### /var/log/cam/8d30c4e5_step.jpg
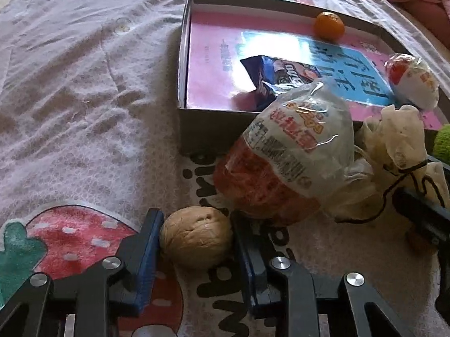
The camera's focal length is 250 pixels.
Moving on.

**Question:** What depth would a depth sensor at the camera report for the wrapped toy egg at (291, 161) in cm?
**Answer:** Around 9.2 cm

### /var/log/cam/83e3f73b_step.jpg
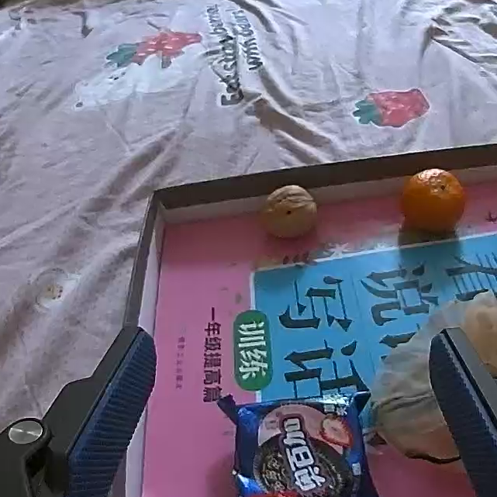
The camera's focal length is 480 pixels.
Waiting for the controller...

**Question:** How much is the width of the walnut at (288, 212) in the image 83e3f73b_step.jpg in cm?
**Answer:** Around 3.6 cm

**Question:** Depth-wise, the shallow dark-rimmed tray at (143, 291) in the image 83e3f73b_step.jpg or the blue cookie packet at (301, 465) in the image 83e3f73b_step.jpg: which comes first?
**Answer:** The blue cookie packet

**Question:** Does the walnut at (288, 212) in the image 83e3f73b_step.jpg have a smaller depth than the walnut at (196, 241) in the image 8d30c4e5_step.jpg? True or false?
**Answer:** False

